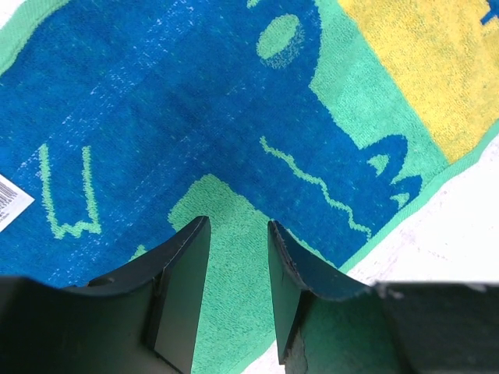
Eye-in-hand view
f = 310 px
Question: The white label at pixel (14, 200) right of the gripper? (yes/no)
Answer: no

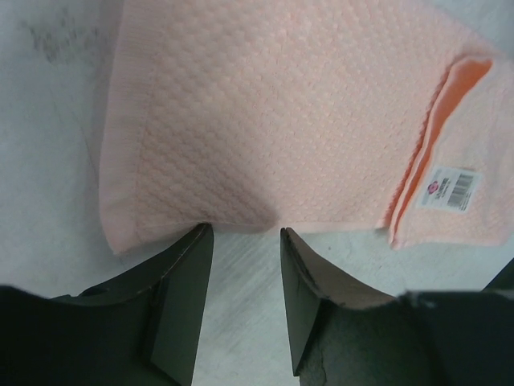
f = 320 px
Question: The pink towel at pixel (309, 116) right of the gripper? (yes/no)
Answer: yes

